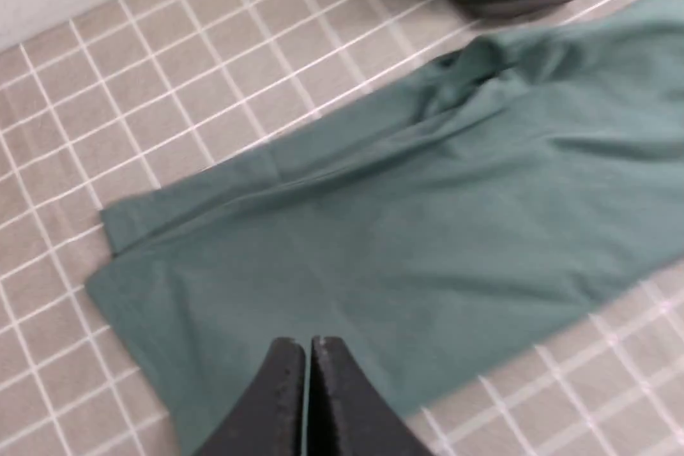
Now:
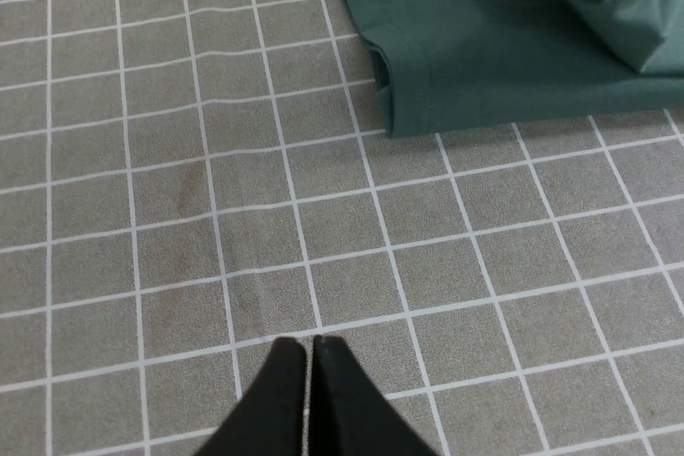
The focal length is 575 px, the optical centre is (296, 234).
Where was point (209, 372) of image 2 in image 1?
out of view
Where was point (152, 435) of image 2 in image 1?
out of view
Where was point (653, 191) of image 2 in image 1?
[558, 430]
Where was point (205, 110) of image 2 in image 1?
out of view
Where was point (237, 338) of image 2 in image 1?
out of view
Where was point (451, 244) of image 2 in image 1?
out of view
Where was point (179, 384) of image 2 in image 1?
out of view
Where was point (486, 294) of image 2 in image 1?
out of view
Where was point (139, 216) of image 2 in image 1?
out of view
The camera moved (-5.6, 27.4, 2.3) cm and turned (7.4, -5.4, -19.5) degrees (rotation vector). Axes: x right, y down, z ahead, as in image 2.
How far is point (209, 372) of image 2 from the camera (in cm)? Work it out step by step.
In image 1: out of view, so can't triangulate
Depth ≈ 29.7 cm
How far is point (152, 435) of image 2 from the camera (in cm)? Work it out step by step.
In image 1: out of view, so can't triangulate
Depth ≈ 28.4 cm
